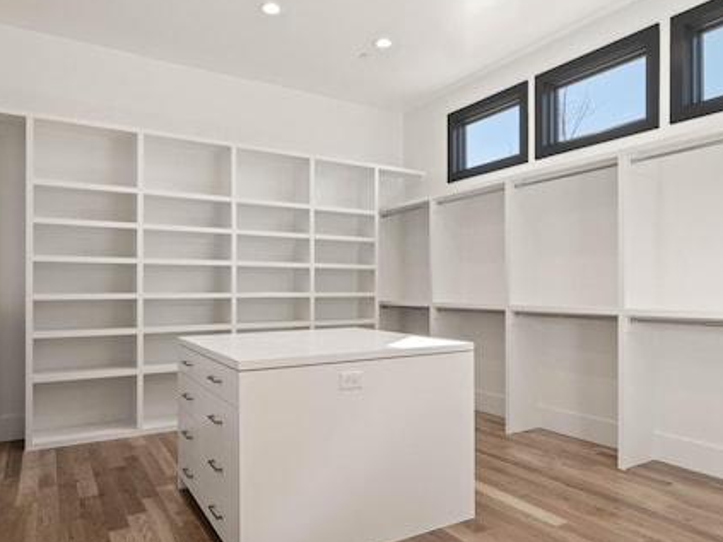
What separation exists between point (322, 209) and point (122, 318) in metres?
1.77

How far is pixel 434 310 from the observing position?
4.14 metres

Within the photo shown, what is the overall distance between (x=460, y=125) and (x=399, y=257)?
4.49 feet

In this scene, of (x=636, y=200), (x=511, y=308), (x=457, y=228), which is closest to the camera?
(x=636, y=200)

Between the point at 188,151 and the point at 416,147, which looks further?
the point at 416,147

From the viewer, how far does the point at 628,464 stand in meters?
2.83

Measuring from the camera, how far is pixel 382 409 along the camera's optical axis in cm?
195

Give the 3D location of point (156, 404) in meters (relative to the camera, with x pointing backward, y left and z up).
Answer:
(-3.79, 1.58, -1.03)

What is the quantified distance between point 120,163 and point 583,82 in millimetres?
3406

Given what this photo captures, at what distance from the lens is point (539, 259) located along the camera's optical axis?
3711 millimetres

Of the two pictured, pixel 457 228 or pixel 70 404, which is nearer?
pixel 70 404

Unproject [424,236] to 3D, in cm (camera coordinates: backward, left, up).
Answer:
(-483, -60, 32)

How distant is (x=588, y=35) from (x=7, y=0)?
376 centimetres

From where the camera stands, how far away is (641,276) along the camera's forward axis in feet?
9.63

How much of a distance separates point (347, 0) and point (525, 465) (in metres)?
2.99

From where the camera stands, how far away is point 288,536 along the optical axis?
5.69 feet

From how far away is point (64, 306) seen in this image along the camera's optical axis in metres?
3.47

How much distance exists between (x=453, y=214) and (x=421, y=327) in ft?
3.65

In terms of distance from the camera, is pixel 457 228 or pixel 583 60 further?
pixel 457 228

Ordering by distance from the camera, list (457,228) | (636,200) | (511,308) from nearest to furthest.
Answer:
(636,200) < (511,308) < (457,228)

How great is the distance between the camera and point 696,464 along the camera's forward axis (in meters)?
2.81

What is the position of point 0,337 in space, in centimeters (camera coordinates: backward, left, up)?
(-343, 251, -47)

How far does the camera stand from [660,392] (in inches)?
118
